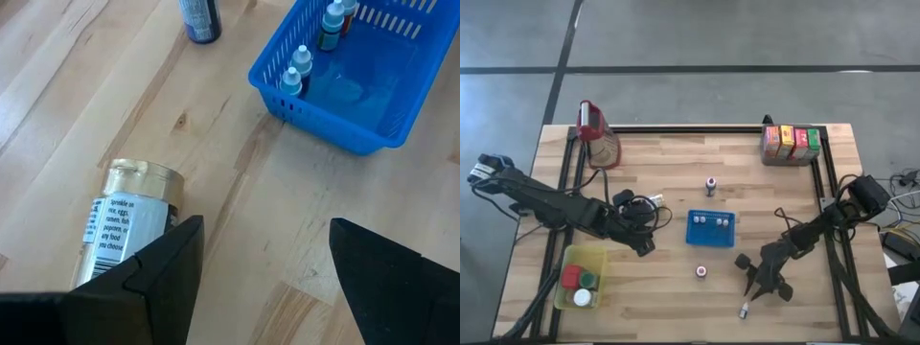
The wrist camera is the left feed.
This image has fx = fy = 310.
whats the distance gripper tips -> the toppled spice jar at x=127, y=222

I'd put it at 11.3 cm.

